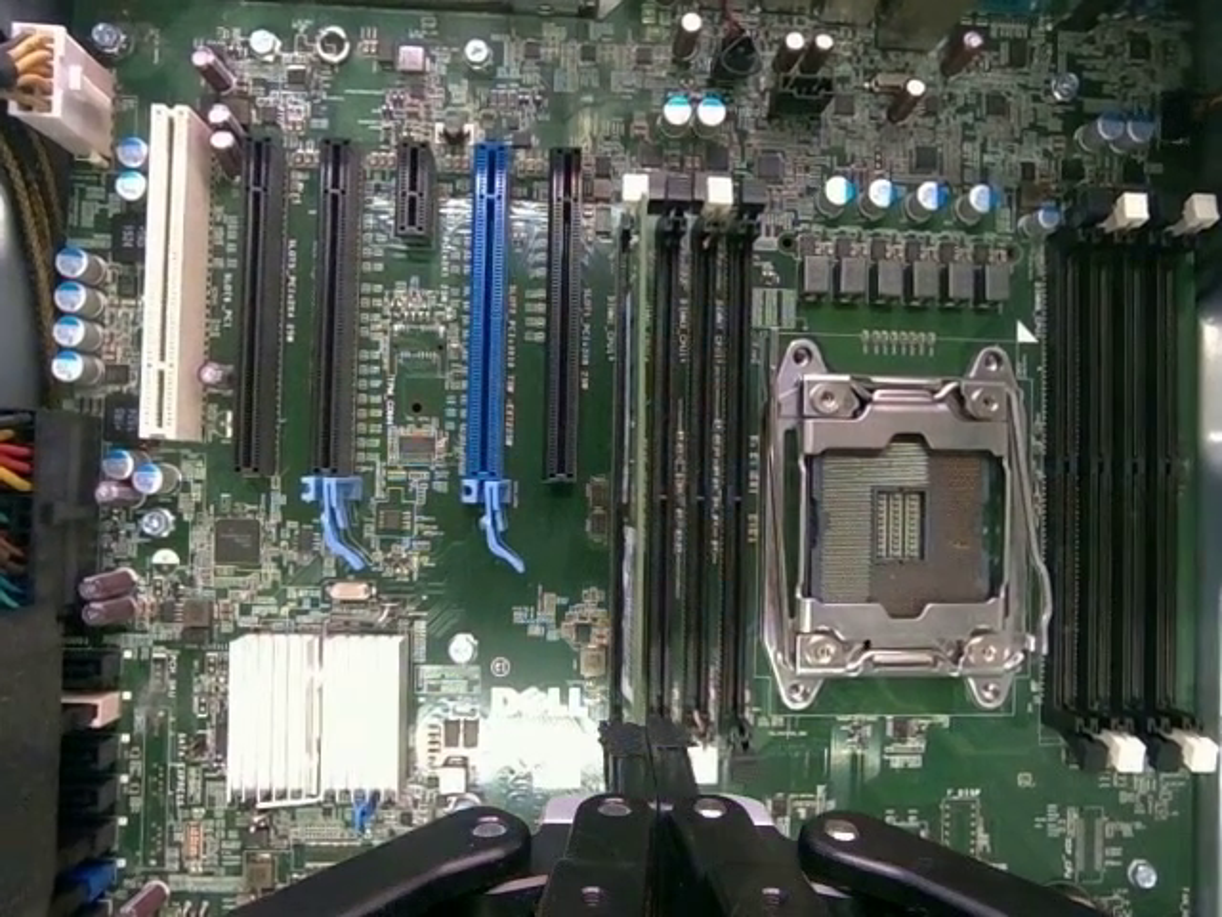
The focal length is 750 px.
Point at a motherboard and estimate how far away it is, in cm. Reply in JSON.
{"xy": [562, 371], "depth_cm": 20.7}
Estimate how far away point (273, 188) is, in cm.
20.3
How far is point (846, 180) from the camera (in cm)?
20.8
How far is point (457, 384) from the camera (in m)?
0.208
